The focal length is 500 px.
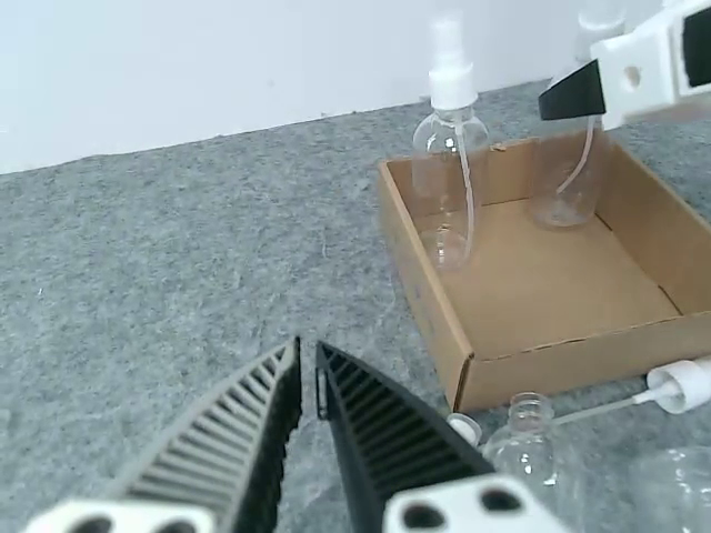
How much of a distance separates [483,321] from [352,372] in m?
0.238

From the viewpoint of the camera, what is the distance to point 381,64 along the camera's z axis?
578 millimetres

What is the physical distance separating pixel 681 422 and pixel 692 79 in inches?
6.46

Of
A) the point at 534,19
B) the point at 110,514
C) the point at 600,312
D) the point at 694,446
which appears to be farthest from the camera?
the point at 534,19

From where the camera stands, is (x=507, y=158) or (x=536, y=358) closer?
(x=536, y=358)

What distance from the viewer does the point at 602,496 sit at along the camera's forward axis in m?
0.237

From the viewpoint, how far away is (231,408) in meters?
0.101

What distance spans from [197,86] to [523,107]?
362mm

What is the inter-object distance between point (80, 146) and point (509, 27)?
1.655ft

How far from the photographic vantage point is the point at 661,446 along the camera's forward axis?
0.245 metres

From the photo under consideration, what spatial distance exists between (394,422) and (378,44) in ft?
1.780

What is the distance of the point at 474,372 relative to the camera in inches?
9.63

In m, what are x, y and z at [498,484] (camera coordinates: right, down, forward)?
(0.022, 0.033, 0.077)

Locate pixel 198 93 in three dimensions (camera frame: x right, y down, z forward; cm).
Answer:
(-17.6, -20.0, 56.6)

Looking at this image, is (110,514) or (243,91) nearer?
(110,514)

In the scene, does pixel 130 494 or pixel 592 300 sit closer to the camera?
pixel 130 494

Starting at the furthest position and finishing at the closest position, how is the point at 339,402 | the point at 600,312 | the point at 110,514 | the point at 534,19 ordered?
1. the point at 534,19
2. the point at 600,312
3. the point at 339,402
4. the point at 110,514

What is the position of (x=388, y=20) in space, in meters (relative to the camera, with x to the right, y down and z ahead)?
(0.037, -0.272, 0.545)

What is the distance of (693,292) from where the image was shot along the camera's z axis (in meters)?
0.309

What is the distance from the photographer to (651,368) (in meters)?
0.270

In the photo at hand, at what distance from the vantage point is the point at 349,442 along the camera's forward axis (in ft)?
0.315

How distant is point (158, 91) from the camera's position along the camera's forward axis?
0.555 metres

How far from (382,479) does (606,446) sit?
0.212 meters
